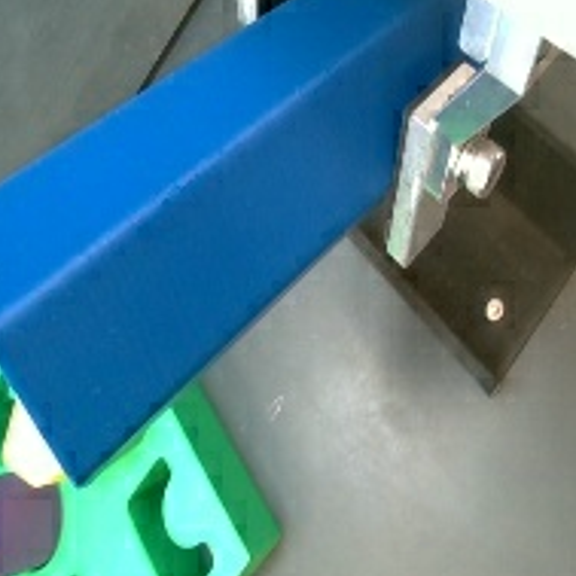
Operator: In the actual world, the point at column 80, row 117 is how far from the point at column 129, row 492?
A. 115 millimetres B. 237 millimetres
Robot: B.
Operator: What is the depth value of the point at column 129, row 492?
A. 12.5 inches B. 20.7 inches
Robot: A.
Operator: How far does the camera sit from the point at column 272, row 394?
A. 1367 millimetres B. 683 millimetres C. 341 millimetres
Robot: C.
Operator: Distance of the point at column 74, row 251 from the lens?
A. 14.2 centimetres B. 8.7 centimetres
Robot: B.
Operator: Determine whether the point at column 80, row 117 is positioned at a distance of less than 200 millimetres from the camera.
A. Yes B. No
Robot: B.
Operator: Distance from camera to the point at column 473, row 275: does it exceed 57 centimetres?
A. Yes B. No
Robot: B.
